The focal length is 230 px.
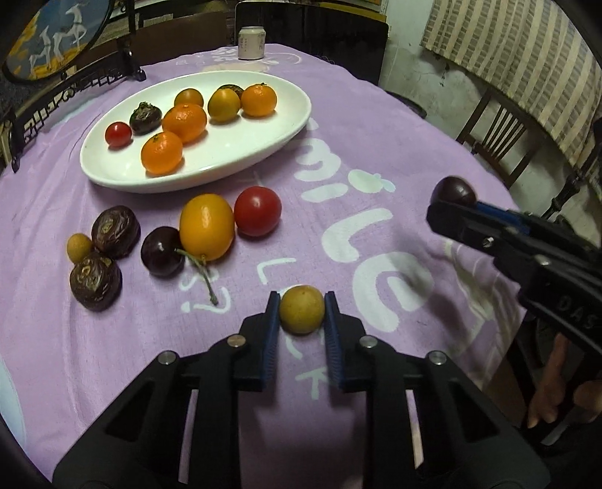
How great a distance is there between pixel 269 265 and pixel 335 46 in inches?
58.83

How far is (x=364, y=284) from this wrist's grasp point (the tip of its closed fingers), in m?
0.043

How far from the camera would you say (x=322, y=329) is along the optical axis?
12.3cm

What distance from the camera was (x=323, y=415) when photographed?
9.3 cm

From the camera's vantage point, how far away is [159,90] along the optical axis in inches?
9.15

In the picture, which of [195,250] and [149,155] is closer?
[195,250]

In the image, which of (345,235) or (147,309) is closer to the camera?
(147,309)

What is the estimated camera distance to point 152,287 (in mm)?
122

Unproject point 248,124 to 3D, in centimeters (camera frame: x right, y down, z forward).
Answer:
(-5.6, -12.2, 22.1)

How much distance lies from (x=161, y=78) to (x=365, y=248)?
0.515 meters

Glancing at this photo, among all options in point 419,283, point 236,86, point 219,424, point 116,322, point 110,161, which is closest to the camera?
point 219,424

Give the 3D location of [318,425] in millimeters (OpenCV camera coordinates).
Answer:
(9, 95, 89)

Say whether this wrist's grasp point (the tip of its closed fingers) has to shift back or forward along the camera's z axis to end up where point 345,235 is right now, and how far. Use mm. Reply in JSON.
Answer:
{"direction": "forward", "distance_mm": 32}

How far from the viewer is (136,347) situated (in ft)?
0.324

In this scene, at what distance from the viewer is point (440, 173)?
0.726 ft

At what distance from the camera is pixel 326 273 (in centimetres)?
14.5

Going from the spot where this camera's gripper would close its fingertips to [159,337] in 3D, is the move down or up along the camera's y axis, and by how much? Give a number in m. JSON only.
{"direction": "down", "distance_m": 0.022}

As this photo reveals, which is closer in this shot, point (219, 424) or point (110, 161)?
point (219, 424)

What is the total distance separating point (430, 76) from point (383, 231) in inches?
59.46

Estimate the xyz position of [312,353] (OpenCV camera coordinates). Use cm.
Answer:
(0.6, 6.2, 11.5)

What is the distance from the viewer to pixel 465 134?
0.799m

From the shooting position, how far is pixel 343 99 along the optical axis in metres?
0.297

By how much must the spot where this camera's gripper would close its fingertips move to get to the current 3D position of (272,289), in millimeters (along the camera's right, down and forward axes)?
(-16, -5, 4)

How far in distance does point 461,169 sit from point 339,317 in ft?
0.856

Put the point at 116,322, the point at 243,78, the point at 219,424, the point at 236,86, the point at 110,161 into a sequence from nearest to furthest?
the point at 219,424 → the point at 116,322 → the point at 110,161 → the point at 236,86 → the point at 243,78

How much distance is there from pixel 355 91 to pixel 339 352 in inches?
15.21

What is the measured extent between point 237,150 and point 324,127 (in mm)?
107
